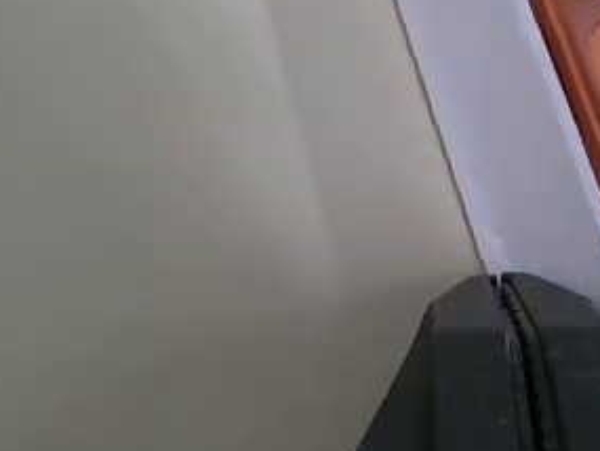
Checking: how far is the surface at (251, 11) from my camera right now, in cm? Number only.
10.8
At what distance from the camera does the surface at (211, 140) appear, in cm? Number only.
9.8
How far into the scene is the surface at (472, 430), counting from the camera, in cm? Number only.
6.3
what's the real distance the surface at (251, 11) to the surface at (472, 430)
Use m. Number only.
0.066
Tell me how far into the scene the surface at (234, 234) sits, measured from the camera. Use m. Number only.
0.094
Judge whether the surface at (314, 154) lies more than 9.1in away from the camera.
No
